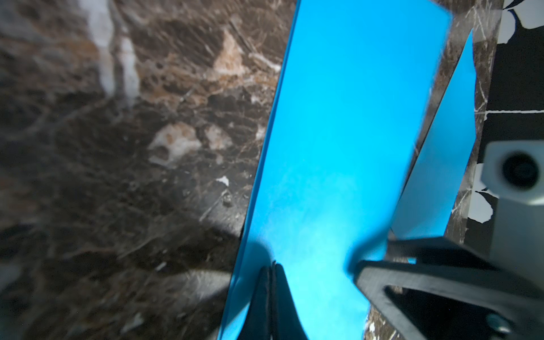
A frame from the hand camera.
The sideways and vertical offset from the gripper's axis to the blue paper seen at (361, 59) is 5.2 centimeters right and 8.9 centimeters up.
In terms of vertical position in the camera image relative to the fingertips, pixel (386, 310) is further down.
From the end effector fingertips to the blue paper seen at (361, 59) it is 11.7 centimeters.
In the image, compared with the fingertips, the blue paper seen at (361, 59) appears higher.
